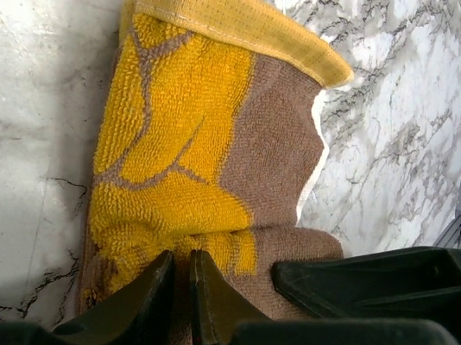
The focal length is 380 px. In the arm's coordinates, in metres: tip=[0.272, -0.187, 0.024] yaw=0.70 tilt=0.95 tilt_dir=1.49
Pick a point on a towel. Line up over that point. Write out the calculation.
Towel: pixel (211, 150)
Spot straight below the gripper: (180, 257)
Offset right in the image ≈ 0.021 m
Offset up in the image ≈ 0.041 m
Image right, in the arm's axes = (cos(yaw), sin(yaw)) = (cos(0.70), sin(0.70)) = (0.765, 0.644)
Image up, in the arm's axes = (-sin(yaw), cos(yaw)) = (-0.644, 0.765)
Move = offset right × image right + offset up × image up = 0.021 × (0.765, 0.644) + 0.041 × (-0.644, 0.765) = (-0.010, 0.045) m
New position = tip + move = (0.272, -0.187) + (-0.010, 0.045) = (0.262, -0.142) m
Length of the move = √((-0.010)² + 0.045²) = 0.046 m
Lined up to begin with (within 0.02 m)? 0.046 ≥ 0.02, so no
